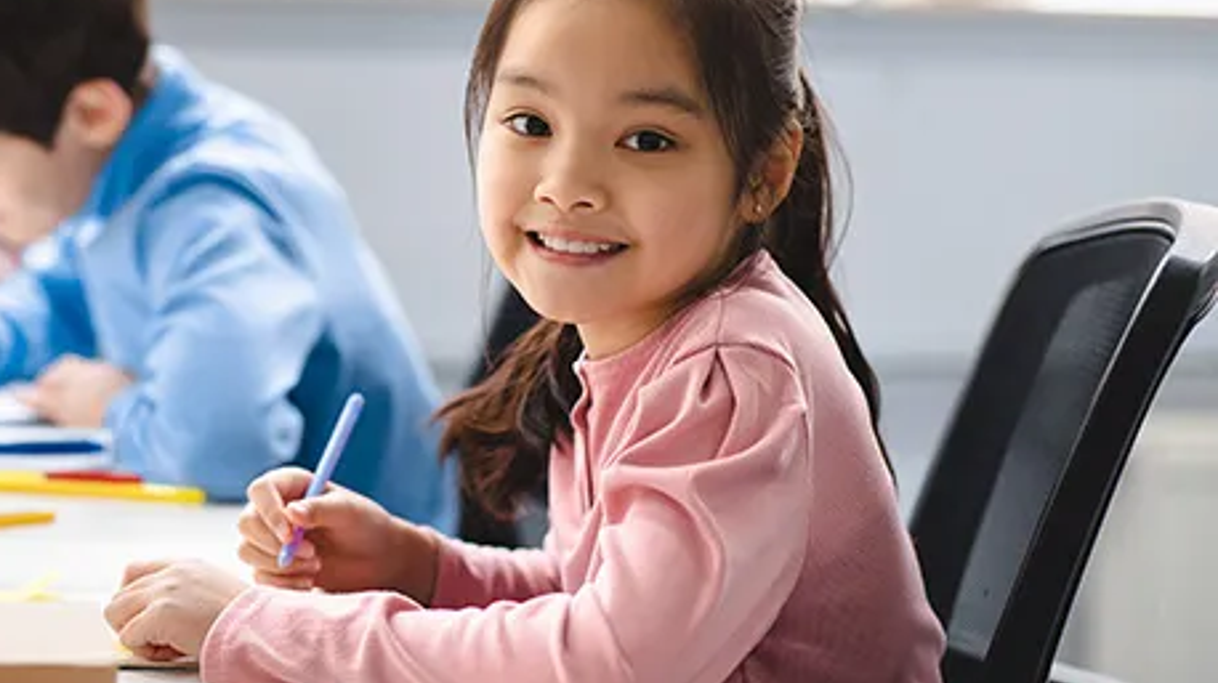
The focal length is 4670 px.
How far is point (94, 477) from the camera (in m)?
2.769
